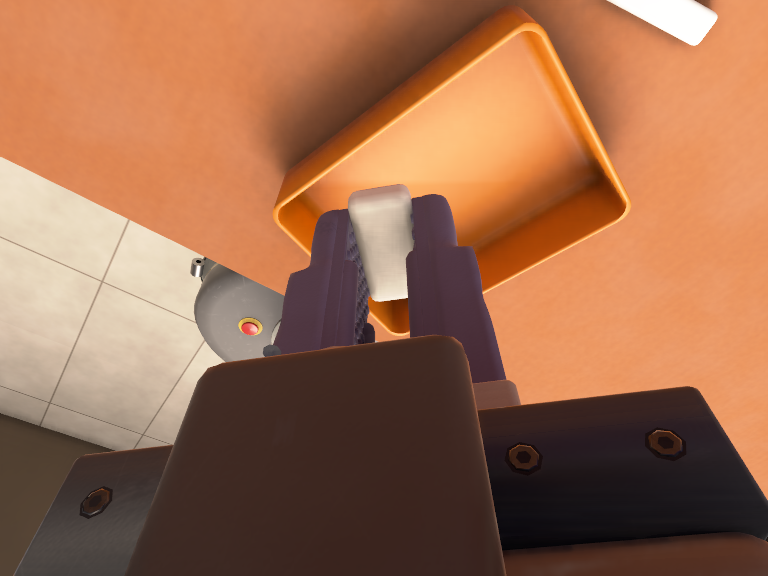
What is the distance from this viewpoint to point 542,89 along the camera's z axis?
0.272 metres

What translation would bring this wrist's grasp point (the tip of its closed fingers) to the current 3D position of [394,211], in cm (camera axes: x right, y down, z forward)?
(0.1, -0.7, -1.7)

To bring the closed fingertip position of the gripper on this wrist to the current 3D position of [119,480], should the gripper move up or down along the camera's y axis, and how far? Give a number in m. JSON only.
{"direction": "down", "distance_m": 0.043}

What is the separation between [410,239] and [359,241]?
0.015 metres

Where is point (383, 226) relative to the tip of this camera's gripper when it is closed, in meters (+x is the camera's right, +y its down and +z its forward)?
(-0.002, -0.003, -0.014)

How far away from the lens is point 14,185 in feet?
3.621

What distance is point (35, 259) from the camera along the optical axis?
1.227 m

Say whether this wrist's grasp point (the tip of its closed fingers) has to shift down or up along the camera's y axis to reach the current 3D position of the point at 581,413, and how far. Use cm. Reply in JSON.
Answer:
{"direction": "down", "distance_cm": 3.2}

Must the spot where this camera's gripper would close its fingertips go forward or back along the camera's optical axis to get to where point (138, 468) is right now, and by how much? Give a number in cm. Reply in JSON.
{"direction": "back", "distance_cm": 8.1}

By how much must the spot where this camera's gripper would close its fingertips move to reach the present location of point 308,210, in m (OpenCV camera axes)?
(-0.048, -0.033, 0.153)

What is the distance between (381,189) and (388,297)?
3.6cm

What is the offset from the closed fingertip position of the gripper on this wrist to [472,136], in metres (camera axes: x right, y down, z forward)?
(0.049, -0.072, 0.130)

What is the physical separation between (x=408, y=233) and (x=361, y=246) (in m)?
0.014

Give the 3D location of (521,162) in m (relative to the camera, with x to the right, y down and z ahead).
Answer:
(0.081, -0.074, 0.298)

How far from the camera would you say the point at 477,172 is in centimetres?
30.2

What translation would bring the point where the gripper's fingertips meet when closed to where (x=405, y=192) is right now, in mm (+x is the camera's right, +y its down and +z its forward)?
(4, -12, -18)

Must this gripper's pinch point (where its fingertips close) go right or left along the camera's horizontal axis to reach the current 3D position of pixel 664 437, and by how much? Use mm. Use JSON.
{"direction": "right", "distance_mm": 34}

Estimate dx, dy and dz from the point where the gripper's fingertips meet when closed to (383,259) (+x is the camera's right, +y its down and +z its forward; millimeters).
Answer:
(-2, 6, -7)

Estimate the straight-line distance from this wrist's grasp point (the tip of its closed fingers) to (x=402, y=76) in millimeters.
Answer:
150

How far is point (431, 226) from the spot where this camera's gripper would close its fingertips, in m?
0.028
